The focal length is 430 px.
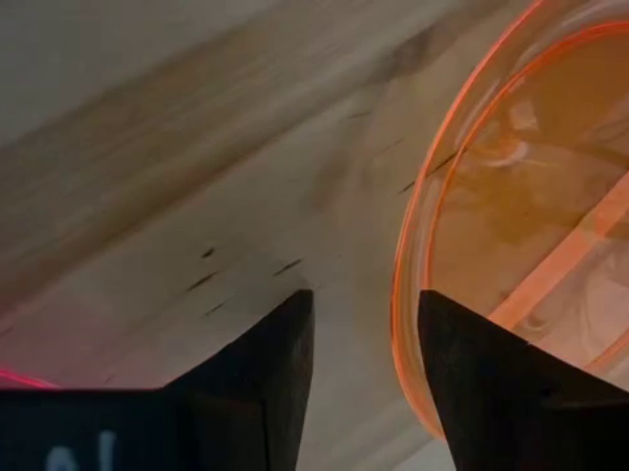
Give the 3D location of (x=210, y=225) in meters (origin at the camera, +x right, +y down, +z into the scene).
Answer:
(-0.021, -0.002, 0.088)

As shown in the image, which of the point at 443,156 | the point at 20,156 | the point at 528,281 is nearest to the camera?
the point at 20,156

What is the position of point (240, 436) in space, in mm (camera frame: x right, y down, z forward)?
(-8, 22, 47)

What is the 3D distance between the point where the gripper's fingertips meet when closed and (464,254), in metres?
0.030

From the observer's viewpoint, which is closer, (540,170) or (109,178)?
(109,178)

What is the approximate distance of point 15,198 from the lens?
7.6cm

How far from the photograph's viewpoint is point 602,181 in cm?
12.1

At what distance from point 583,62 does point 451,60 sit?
0.040 metres

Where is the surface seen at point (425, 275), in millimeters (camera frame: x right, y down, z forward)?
(29, 11, 111)

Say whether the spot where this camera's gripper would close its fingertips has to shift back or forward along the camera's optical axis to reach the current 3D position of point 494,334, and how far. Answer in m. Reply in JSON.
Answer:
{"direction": "back", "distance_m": 0.032}

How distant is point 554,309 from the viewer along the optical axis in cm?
13.3

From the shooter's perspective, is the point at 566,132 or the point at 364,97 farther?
the point at 566,132

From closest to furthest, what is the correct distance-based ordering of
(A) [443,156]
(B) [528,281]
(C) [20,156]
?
(C) [20,156]
(A) [443,156]
(B) [528,281]

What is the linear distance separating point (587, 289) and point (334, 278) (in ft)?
0.303

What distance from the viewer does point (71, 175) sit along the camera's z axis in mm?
77

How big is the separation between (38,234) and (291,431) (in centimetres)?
5.8

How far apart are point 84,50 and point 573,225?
0.129 metres

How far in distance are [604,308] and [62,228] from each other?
16.2cm

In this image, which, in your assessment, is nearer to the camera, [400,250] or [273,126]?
[273,126]

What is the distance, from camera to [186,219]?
3.40 inches

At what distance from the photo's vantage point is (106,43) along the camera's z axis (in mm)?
72

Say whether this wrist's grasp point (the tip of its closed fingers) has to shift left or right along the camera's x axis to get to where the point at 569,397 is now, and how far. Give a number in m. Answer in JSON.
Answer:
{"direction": "right", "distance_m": 0.019}

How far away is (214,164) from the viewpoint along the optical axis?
3.32 inches

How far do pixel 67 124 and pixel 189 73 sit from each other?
0.89 inches

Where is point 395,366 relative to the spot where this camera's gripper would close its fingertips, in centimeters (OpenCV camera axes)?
(0.7, 1.7, 0.9)

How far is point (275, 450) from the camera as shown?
0.065m

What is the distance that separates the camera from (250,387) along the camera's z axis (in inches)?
2.36
